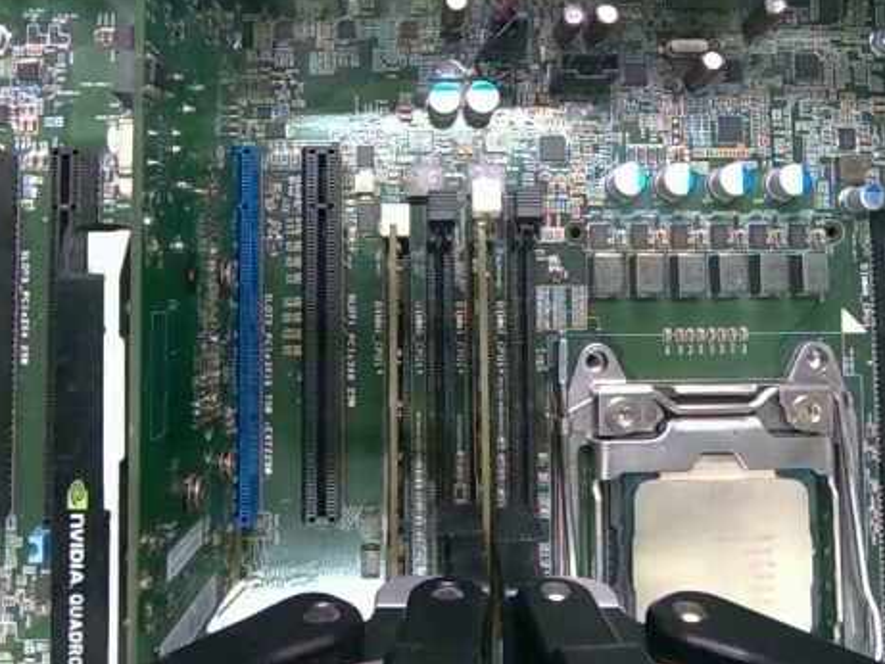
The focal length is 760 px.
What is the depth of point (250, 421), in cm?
18.1
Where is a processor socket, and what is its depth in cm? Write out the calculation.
Location: (715, 498)
Edge pixels: (632, 536), (812, 545)
Apparent size = sqrt((812 - 632)**2 + (545 - 536)**2) = 180 px
Physical size ~ 4.4 cm
Depth = focal length * physical size / apparent size = 760 * 4.4 / 180 = 18.6 cm
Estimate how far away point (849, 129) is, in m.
0.195
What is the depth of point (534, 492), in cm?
18.6
